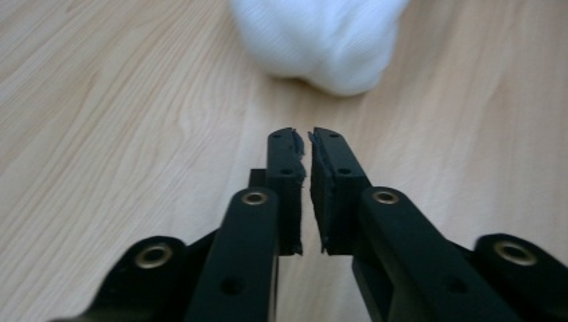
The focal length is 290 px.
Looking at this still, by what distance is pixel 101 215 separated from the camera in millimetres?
144

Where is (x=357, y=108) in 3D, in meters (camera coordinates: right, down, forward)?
(0.041, -0.030, 0.164)

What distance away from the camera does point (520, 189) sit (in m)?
0.138

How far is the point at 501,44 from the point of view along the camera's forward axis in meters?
0.178

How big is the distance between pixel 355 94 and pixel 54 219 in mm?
171

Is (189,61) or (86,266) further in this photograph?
(189,61)

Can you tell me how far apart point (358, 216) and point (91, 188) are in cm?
14.1

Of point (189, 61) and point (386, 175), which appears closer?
point (386, 175)

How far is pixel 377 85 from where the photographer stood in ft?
0.555

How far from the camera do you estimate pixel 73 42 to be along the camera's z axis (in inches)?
7.91

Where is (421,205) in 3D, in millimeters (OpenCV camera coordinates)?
(65, 21, 137)

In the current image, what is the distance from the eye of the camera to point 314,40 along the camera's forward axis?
0.135 meters

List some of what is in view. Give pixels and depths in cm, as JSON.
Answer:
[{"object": "cloth", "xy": [322, 40], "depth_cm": 13.4}]

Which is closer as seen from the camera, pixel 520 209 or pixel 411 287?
pixel 411 287

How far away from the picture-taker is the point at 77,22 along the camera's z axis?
0.210 meters

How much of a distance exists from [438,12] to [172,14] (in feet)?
0.605

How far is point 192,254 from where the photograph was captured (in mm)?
65
